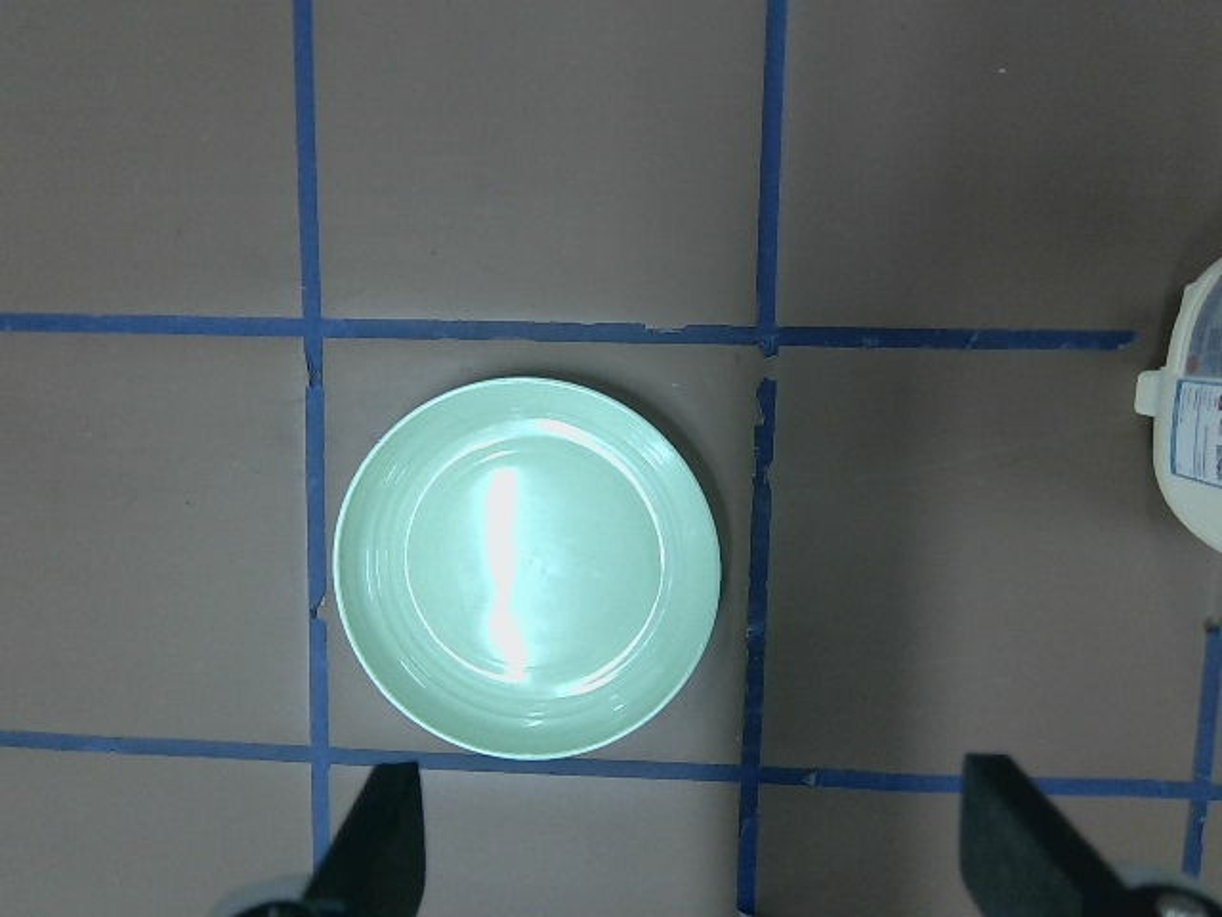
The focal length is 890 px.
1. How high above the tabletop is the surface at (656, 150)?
It's 0 millimetres up.
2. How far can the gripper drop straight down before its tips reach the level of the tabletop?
The tips are 323 millimetres up.
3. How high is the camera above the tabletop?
The camera is at 475 millimetres.
